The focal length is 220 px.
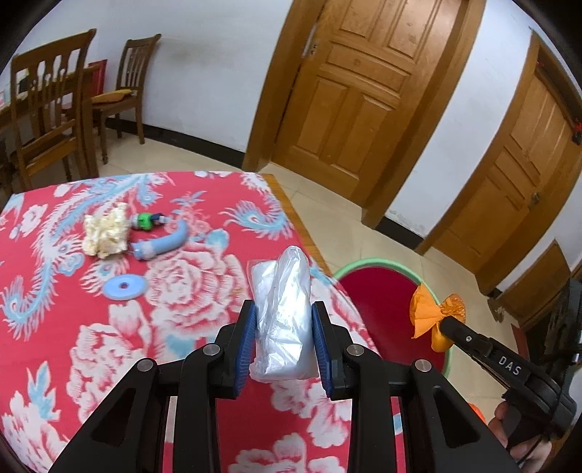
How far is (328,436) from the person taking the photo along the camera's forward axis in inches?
5.68

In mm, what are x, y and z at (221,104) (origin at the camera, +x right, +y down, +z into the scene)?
(-416, -935, 1195)

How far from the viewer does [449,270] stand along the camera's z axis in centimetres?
142.4

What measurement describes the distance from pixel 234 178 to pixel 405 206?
123.6 cm

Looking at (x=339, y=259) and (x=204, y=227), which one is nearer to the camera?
(x=204, y=227)

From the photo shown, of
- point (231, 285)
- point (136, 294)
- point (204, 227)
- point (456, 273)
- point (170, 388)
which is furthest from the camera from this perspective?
point (456, 273)

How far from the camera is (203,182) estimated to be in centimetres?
33.3

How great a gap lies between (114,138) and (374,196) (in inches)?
85.99

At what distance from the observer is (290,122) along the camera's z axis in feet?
4.578

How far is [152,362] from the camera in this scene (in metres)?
0.066

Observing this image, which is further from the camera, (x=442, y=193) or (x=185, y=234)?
(x=442, y=193)

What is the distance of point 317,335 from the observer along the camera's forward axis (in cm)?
9.9

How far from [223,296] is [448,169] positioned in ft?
4.538

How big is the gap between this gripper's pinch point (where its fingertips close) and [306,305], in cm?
2.0

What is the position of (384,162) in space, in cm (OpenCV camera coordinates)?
(65.9, -57.8, 132.6)

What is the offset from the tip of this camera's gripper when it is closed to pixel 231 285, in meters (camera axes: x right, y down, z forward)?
(-0.056, 0.003, 0.097)

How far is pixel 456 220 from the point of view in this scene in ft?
4.418

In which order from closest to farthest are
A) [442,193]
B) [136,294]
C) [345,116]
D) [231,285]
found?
[136,294], [231,285], [442,193], [345,116]

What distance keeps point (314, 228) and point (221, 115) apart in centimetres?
96.2

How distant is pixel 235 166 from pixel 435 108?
4.346 ft

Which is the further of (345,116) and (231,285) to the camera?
(345,116)

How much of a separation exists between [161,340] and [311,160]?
155.5cm

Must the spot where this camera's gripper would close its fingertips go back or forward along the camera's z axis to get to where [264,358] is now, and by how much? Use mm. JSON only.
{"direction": "back", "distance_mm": 30}

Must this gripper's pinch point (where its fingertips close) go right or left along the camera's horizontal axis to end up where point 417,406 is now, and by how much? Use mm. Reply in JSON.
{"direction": "right", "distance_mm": 42}

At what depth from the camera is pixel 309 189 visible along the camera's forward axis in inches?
59.96

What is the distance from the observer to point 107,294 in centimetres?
16.6

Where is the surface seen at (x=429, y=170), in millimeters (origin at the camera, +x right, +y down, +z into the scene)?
(832, -455, 1059)
